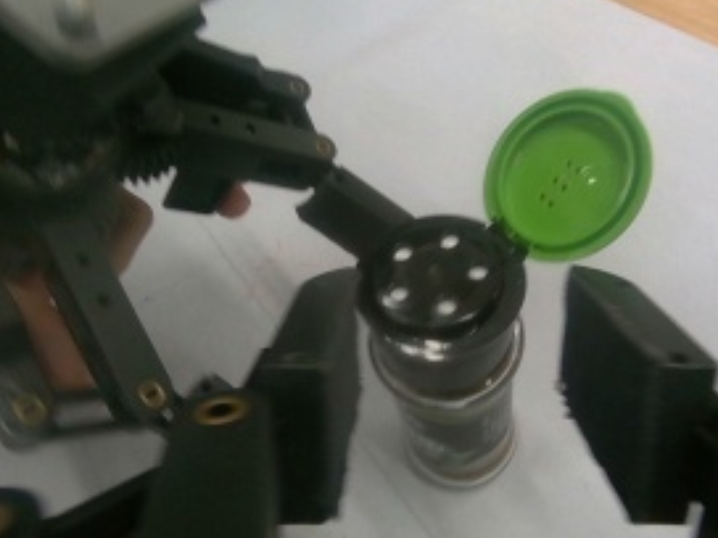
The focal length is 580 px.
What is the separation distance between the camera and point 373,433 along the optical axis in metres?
0.222

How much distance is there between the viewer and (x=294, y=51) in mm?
394

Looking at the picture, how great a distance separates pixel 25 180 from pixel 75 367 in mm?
41

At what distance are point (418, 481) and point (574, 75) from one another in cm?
24.7

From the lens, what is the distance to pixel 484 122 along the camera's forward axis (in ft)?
1.040

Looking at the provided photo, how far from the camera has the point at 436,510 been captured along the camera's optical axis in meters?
0.199

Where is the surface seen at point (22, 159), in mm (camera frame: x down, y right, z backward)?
(-23, -70, -126)

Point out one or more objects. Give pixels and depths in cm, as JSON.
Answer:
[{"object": "jar", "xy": [452, 402], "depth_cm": 14.2}]

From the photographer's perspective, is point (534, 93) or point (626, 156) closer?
point (626, 156)

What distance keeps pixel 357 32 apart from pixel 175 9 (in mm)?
316

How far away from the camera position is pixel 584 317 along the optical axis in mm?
90

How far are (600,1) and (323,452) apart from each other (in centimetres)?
38.7

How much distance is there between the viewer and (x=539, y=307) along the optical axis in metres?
0.240

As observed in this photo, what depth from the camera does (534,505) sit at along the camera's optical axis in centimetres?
19.4

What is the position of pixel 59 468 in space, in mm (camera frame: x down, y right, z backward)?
(81, -120, -240)

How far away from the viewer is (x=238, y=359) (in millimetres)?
255

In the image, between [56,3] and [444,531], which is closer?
[56,3]

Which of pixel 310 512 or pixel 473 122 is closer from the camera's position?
pixel 310 512
